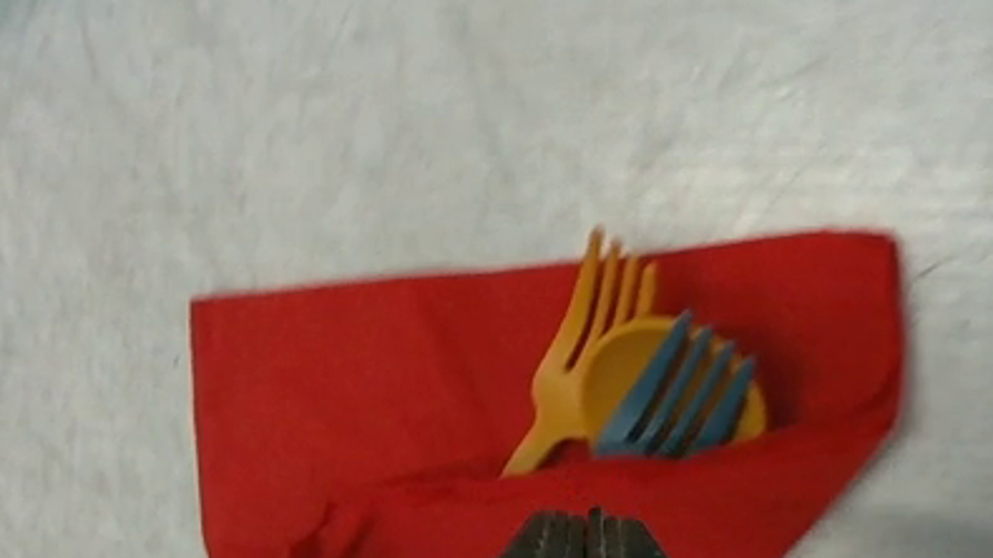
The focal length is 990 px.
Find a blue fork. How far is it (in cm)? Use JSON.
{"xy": [659, 423], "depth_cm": 20.1}
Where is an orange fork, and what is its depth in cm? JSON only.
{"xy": [617, 287], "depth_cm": 21.1}
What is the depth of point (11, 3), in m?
0.32
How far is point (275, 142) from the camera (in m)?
0.27
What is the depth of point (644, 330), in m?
0.20
